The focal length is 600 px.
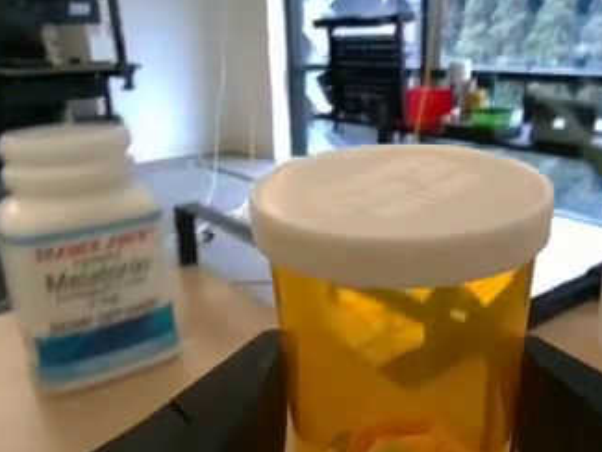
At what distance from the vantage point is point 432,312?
8.5 cm

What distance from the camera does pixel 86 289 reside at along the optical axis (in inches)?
7.90

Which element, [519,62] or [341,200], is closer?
[341,200]

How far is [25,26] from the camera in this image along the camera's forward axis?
9.109 feet

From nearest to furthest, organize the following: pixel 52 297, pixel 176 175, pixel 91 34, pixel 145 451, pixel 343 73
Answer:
1. pixel 145 451
2. pixel 52 297
3. pixel 343 73
4. pixel 91 34
5. pixel 176 175

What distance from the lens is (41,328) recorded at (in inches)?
7.88

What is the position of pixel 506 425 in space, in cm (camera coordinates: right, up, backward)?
(3.6, -3.5, -10.0)

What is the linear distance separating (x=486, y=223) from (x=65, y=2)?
312.4cm

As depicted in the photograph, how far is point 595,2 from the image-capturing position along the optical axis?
2.849m

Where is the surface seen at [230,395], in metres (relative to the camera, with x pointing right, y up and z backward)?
(-0.009, -0.022, -0.077)

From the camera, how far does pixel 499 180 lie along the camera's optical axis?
0.316 feet

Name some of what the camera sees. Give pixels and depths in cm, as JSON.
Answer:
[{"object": "orange bottle", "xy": [399, 358], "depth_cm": 8.8}]

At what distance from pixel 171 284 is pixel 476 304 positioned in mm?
151

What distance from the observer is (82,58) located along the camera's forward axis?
288.5 centimetres

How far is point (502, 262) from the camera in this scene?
0.084m

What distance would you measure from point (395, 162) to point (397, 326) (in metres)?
0.033

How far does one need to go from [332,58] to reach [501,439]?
2441 mm

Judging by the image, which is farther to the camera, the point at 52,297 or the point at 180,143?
the point at 180,143
